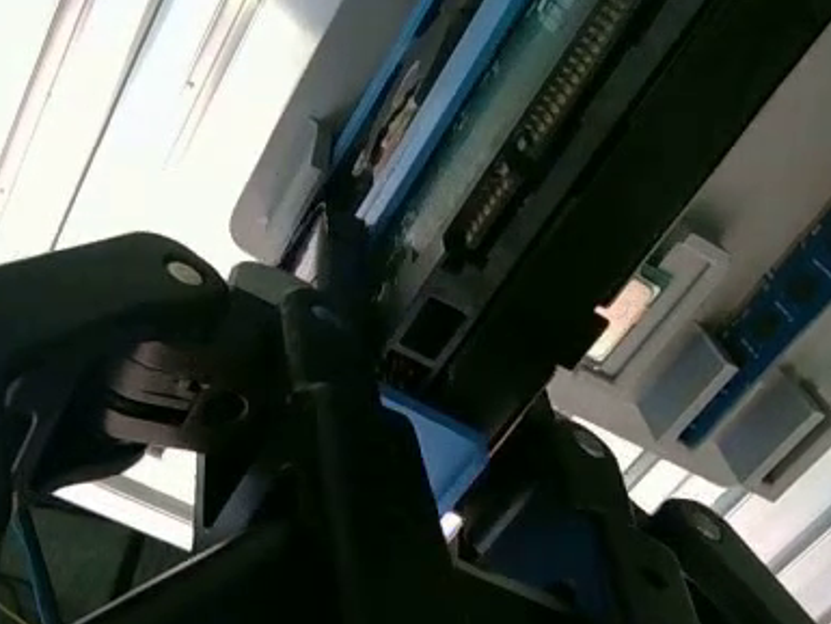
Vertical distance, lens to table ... 10in
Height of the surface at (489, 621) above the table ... 7in
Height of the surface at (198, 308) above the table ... 6in
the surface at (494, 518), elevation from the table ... 6in
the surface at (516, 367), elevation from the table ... 6in
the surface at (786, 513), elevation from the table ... 0in
